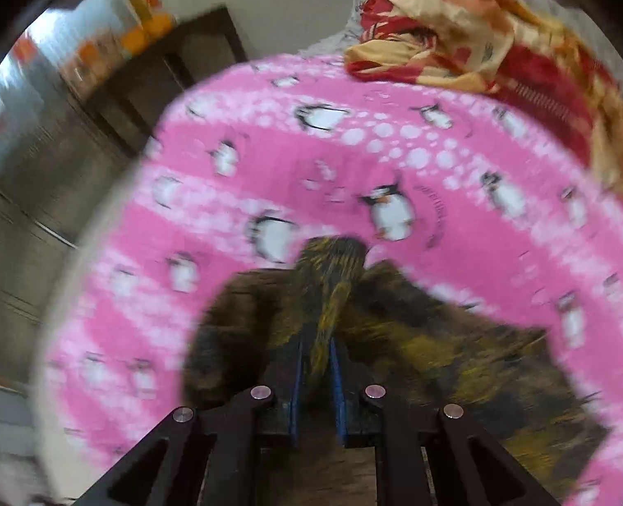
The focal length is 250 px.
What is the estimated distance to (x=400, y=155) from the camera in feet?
0.653

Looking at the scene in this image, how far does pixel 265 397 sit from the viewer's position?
0.070 meters

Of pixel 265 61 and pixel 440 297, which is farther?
pixel 265 61

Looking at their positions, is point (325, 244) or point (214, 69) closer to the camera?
point (325, 244)

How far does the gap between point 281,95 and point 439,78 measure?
203 mm

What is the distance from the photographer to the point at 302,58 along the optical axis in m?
0.351

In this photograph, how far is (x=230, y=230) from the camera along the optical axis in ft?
0.815

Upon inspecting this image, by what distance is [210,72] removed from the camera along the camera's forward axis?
1.347 metres

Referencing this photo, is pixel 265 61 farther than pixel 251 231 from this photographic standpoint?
Yes

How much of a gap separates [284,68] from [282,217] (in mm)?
268

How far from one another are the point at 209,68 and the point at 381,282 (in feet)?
6.241

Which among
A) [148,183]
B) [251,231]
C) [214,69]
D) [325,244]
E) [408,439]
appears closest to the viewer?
[408,439]

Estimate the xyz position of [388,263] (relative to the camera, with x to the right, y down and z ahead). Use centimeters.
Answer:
(5.7, 0.7, 18.3)

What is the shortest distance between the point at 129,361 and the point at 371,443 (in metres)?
0.298

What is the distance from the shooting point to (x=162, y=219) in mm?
285

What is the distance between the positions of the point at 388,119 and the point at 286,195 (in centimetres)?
12.7

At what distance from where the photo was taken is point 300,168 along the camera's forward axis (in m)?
0.221

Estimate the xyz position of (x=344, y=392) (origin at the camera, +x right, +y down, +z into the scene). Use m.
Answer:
(0.011, 0.047, 0.076)

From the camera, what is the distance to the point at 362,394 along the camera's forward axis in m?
0.071

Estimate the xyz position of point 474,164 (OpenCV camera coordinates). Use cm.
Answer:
(14.5, -8.3, 18.5)

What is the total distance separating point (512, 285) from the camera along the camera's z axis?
144 millimetres

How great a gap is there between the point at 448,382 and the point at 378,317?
2.74 inches

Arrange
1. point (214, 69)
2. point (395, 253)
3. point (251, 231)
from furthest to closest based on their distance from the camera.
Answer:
point (214, 69) > point (251, 231) > point (395, 253)
